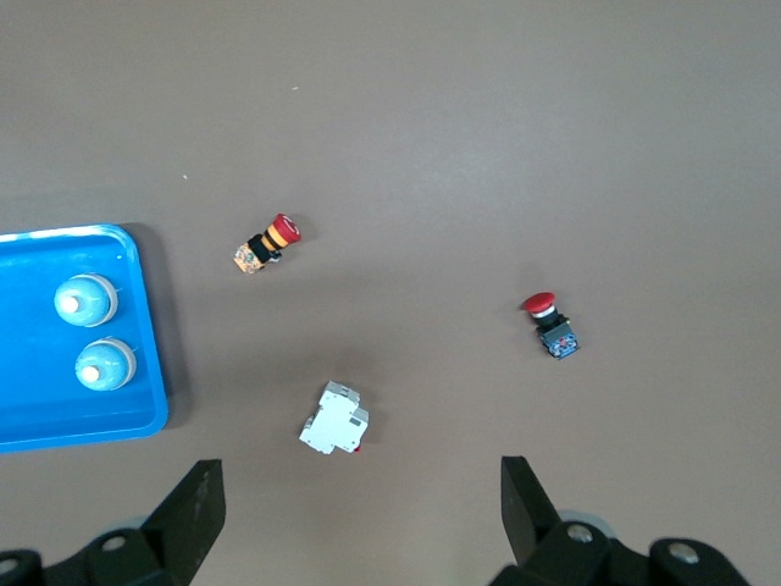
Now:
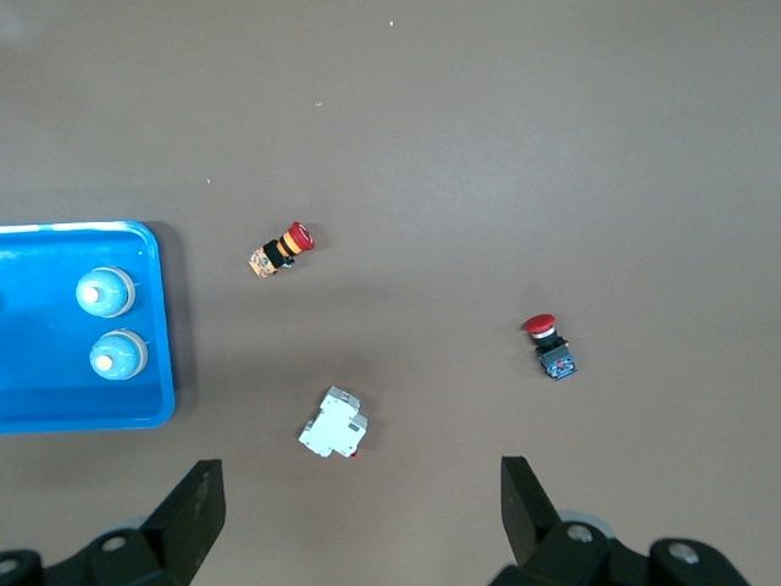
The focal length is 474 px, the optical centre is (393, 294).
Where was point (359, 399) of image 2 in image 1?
[359, 393]
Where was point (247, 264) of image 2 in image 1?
[232, 261]
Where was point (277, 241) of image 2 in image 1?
[262, 235]
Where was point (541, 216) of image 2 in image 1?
[534, 191]
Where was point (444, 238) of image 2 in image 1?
[435, 221]
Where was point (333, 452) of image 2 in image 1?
[336, 448]
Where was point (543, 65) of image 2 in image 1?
[527, 32]
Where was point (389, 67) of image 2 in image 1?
[366, 44]
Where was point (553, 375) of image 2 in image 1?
[556, 354]
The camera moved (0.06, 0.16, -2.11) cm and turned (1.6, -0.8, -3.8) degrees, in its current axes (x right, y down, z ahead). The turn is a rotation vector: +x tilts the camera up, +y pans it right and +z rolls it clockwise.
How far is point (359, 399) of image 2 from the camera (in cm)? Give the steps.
Same point in image 1: (359, 393)
Lens distortion: small
Corrected for the turn = (359, 393) rotated by (-1.6, 0.8, 3.8) degrees = (358, 405)
Disparity in y = 405 - 399 = 6 px, too small to triangulate
Depth ≈ 62.4 cm
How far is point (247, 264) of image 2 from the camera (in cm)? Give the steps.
Same point in image 1: (232, 261)
Lens distortion: small
Corrected for the turn = (232, 261) rotated by (-1.6, 0.8, 3.8) degrees = (242, 264)
Disparity in x = 242 - 247 = -5 px, too small to triangulate
Depth ≈ 60.3 cm
